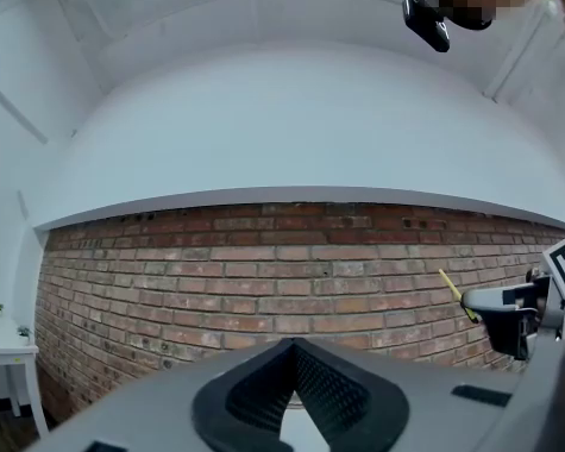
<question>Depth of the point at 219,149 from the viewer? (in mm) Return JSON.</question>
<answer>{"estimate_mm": 634}</answer>
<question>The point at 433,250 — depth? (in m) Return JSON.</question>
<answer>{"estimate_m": 0.558}</answer>
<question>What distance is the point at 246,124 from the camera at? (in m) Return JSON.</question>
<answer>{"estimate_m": 0.682}</answer>
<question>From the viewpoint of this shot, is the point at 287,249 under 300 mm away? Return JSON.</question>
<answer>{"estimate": false}</answer>
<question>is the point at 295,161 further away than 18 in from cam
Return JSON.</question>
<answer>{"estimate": true}</answer>
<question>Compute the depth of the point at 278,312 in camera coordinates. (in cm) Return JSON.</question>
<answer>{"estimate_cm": 52.2}</answer>
